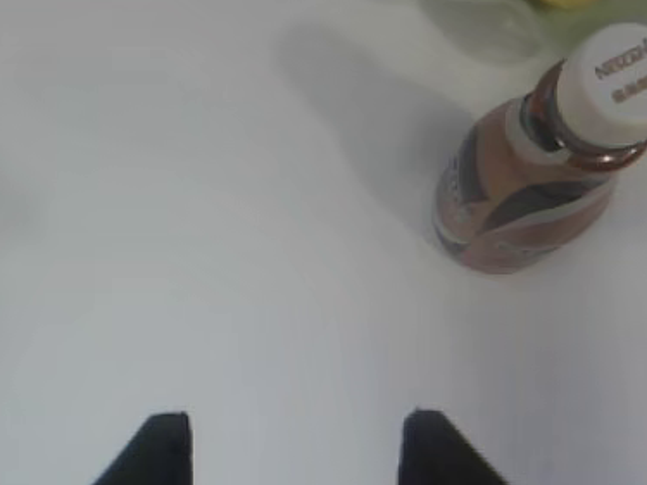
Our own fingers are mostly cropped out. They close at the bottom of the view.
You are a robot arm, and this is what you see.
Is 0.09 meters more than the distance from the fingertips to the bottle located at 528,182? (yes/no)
no
